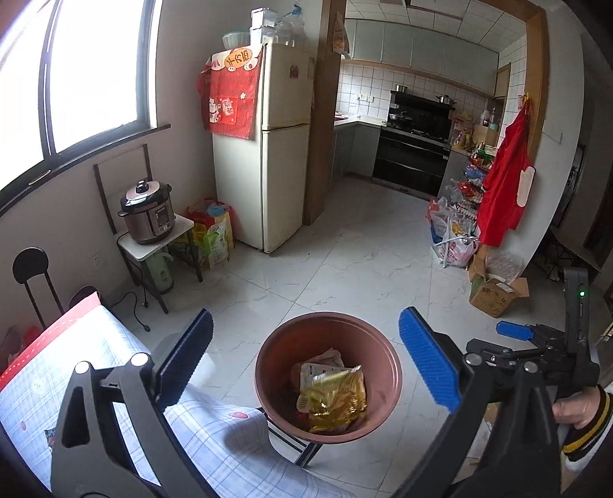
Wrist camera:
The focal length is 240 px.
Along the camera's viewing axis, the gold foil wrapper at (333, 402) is 15.7 inches out.
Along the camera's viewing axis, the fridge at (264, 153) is 48.4 inches out.
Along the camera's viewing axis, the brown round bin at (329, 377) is 16.5 inches out.
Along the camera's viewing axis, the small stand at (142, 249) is 37.6 inches out.
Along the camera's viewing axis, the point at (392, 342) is 45.6 inches out.
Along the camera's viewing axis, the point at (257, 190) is 55.0 inches out.
